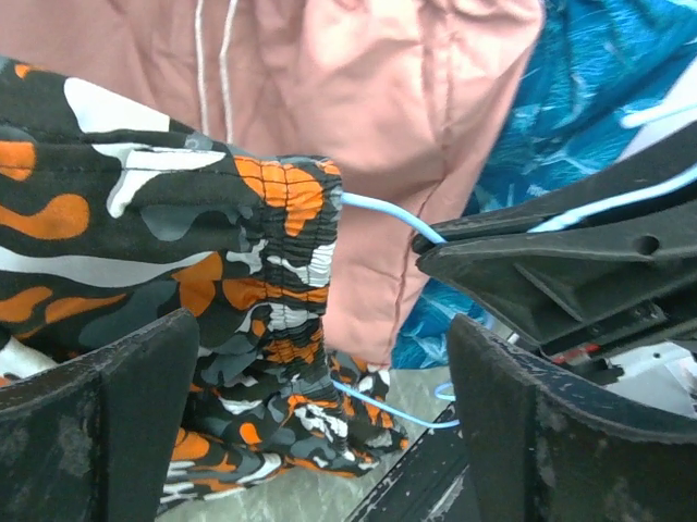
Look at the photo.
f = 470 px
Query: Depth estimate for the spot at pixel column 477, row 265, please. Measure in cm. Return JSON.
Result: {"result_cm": 17.9}
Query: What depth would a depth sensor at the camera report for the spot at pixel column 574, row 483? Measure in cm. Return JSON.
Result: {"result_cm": 6.9}
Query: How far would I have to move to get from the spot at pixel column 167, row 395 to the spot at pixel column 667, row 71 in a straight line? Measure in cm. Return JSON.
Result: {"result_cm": 37.9}
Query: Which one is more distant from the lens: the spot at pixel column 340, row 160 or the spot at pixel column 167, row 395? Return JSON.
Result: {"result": "spot at pixel column 340, row 160"}
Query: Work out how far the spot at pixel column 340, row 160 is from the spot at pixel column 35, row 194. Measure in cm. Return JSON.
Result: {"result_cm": 30.3}
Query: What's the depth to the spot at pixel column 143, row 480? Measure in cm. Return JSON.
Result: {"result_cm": 10.7}
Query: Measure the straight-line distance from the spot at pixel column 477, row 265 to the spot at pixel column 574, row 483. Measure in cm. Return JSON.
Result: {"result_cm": 11.5}
